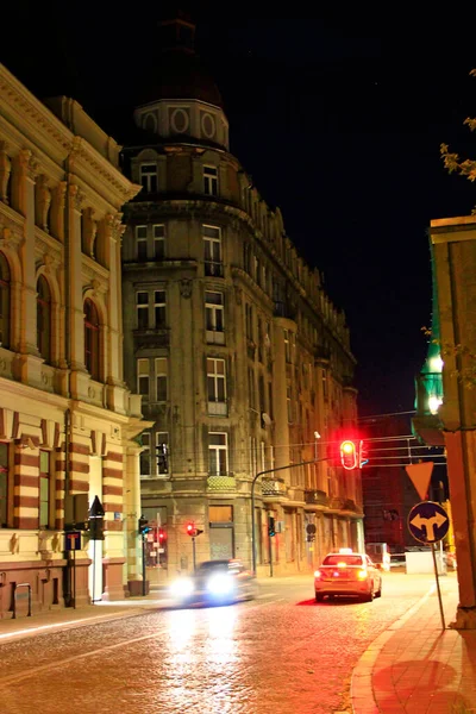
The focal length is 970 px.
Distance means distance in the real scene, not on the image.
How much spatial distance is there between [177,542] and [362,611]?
29.2 m

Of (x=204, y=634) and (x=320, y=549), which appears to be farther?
(x=320, y=549)

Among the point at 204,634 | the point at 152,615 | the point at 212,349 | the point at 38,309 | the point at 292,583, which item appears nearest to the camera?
the point at 204,634

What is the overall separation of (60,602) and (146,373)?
26.3 m

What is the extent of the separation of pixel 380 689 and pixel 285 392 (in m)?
54.3

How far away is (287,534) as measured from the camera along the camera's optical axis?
64.4m

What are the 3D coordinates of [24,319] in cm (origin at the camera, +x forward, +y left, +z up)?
(2880, 633, 111)

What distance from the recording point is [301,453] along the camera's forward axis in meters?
69.4

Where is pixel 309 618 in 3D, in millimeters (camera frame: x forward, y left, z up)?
(22656, -1677, -6086)

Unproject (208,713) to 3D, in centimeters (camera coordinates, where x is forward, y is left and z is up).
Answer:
(1027, 31, -376)

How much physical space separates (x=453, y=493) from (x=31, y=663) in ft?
26.2

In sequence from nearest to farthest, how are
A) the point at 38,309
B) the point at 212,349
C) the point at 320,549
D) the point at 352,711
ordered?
the point at 352,711
the point at 38,309
the point at 212,349
the point at 320,549

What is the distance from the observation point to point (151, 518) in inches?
2116

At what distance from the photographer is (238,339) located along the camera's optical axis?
185 feet

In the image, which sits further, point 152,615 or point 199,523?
point 199,523

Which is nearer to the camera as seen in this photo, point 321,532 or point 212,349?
point 212,349

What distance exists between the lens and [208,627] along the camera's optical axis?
20.3 m

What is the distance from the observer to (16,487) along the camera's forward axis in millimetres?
27875

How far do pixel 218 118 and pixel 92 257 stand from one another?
26497mm

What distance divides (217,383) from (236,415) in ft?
6.99

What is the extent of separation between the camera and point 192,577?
3503 cm

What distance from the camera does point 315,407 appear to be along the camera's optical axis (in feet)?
252

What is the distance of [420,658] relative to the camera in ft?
44.0
